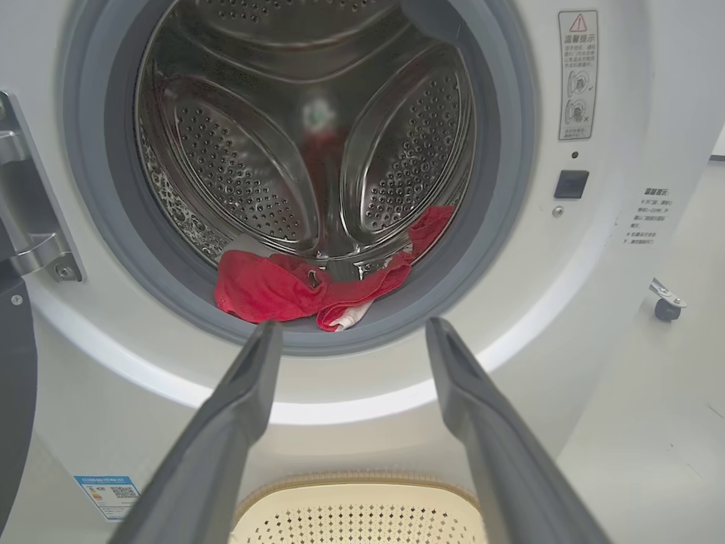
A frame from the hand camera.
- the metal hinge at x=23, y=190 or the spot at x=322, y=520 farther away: spot at x=322, y=520
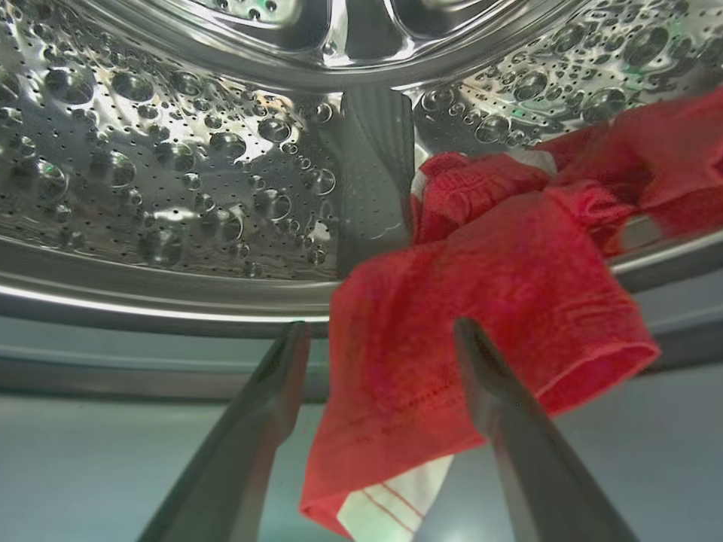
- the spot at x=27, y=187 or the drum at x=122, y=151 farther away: drum at x=122, y=151
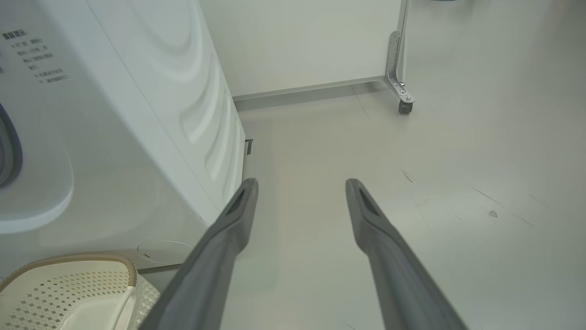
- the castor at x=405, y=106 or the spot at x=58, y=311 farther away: castor at x=405, y=106
